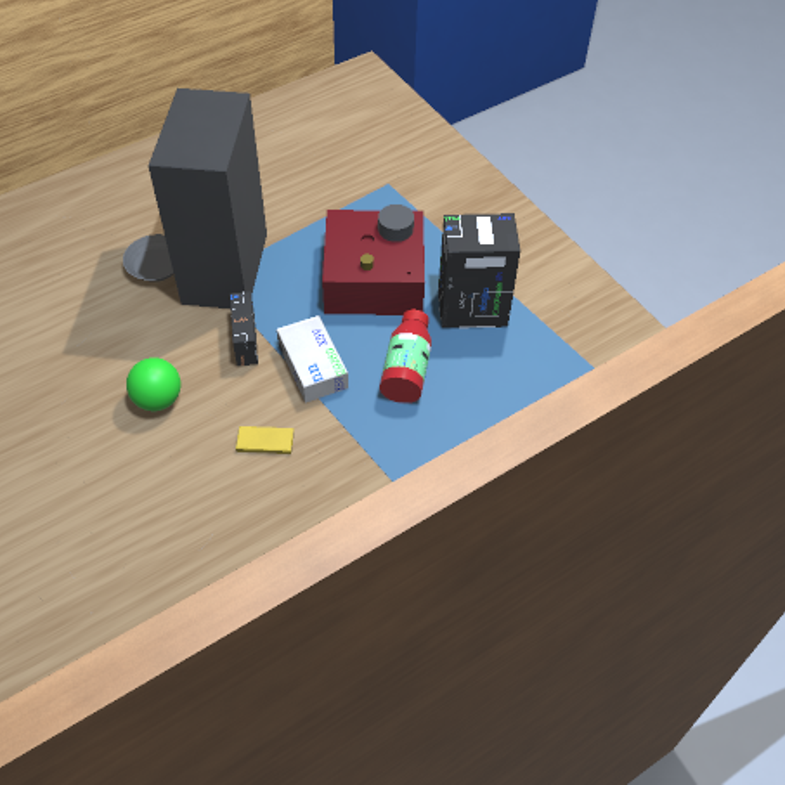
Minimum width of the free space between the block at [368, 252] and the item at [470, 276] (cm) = 1.8
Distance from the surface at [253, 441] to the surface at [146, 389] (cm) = 12.3
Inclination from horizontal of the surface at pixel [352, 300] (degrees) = 90
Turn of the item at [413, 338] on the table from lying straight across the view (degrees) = 80
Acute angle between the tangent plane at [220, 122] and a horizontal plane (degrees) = 0
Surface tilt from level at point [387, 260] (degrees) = 0
